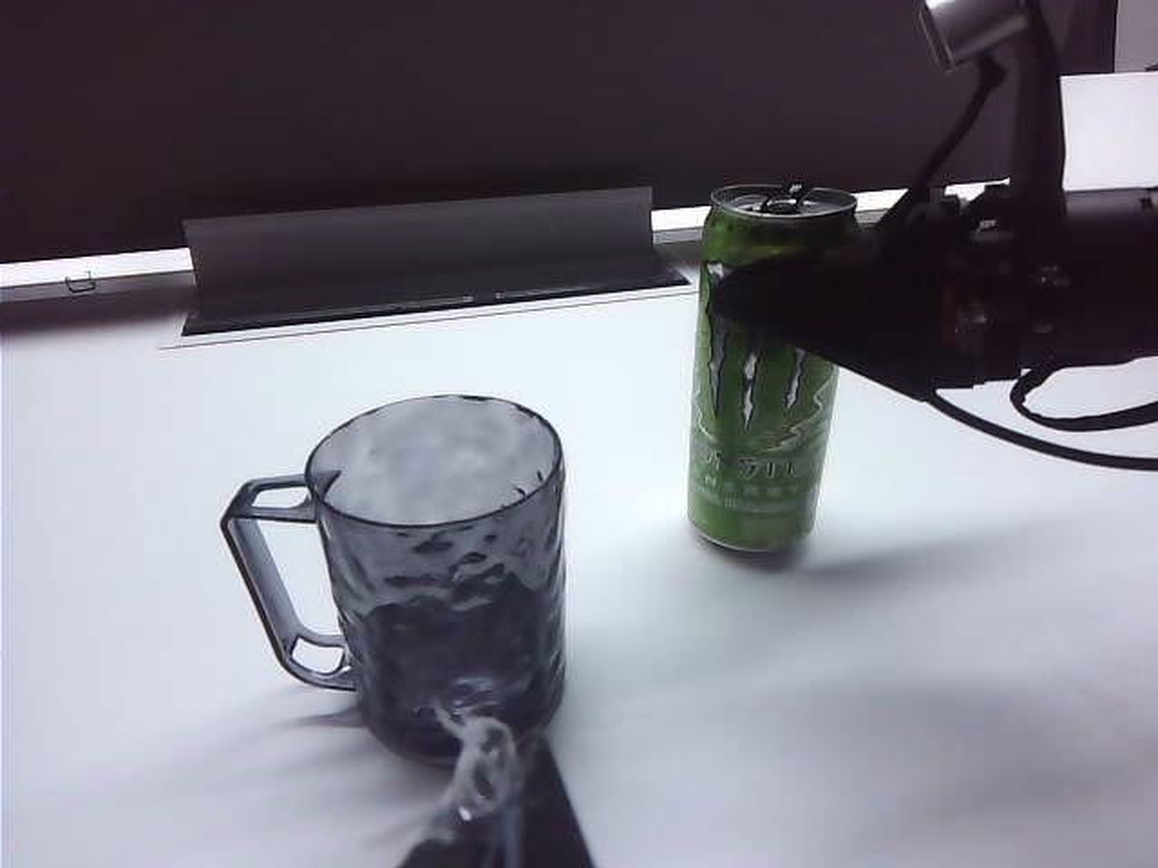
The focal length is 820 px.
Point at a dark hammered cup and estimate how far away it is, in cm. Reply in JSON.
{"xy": [446, 550], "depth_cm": 22.3}
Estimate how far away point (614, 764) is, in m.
0.27
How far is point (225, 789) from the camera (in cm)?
26.1
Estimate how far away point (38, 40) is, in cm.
54.6
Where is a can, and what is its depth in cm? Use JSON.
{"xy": [757, 445], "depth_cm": 32.5}
